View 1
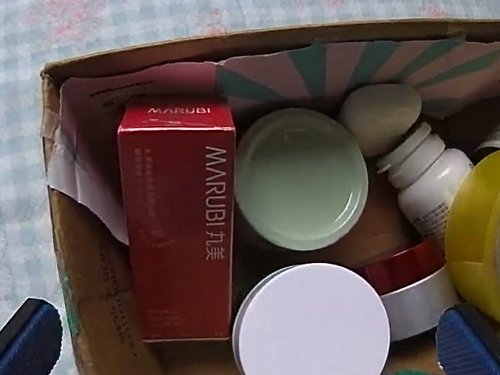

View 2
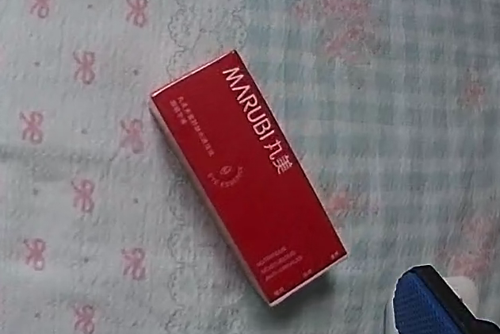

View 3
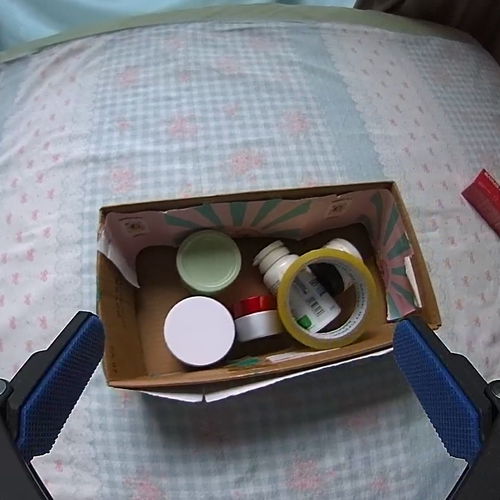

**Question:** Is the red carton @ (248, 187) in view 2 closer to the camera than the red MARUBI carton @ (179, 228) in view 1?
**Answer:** No.

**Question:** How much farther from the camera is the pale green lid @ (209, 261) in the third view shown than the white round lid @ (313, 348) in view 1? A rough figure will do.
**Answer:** 7 inches.

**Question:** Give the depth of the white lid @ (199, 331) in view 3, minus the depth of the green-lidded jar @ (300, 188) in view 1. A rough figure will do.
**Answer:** 4 inches.

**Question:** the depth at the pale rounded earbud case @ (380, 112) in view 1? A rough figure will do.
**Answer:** 9 inches.

